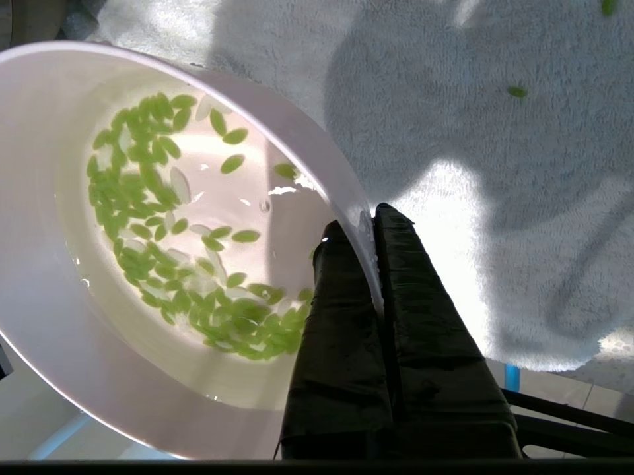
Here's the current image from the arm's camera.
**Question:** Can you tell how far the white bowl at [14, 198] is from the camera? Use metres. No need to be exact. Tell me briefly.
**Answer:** Roughly 0.15 m.

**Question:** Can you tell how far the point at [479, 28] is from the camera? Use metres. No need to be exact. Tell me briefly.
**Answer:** Roughly 0.17 m.

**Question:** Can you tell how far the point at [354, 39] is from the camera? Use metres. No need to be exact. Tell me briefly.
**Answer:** Roughly 0.19 m.

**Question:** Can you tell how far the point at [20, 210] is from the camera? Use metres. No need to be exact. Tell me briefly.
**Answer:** Roughly 0.16 m.

